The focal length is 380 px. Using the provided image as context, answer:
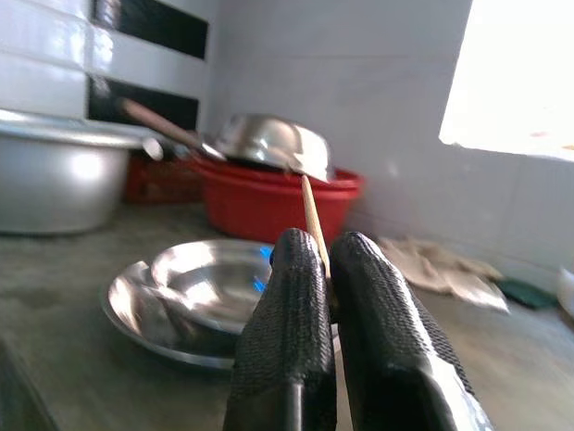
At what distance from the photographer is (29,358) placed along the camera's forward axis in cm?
23.2

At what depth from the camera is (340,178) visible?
2.224 ft

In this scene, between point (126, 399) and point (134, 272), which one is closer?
point (126, 399)

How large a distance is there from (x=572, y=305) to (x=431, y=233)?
0.777 ft

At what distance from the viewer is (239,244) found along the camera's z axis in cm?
34.3

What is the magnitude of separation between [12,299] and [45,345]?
75mm

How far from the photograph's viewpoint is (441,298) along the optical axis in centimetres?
44.9

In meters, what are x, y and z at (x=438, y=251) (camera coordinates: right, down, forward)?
(0.247, 0.059, 0.601)

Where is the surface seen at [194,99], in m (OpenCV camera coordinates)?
(-0.233, -0.293, 0.944)

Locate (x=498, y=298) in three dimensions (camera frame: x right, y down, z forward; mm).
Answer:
(269, 106, 467)

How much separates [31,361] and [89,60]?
0.704 m

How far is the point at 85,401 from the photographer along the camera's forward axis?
205 mm

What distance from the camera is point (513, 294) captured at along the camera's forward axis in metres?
0.485

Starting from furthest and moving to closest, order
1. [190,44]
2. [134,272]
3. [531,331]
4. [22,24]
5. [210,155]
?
1. [190,44]
2. [22,24]
3. [210,155]
4. [531,331]
5. [134,272]

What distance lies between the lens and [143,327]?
24.4 centimetres

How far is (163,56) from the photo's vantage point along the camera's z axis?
2.816 ft

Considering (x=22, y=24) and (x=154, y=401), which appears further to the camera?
(x=22, y=24)

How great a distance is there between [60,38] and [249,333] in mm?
849

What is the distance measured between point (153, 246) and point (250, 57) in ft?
1.942

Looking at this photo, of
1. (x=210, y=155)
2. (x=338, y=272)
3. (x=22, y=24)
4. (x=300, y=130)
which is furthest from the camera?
(x=22, y=24)

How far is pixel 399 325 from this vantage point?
0.061m

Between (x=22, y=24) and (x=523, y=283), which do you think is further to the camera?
(x=22, y=24)

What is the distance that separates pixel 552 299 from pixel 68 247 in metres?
0.611
